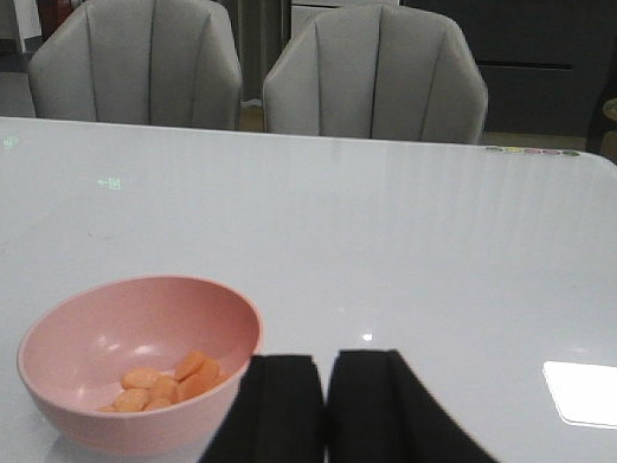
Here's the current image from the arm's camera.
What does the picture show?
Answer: A pink bowl holding small orange pieces sits on a white table, with two grey chairs behind it and dark gripper fingers at the bottom edge.
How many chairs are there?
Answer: There are two chairs in view.
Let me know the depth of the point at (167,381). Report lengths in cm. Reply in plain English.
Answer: 36.5 centimetres or so.
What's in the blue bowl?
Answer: The bowl is pink, not blue, and it holds small orange pieces.
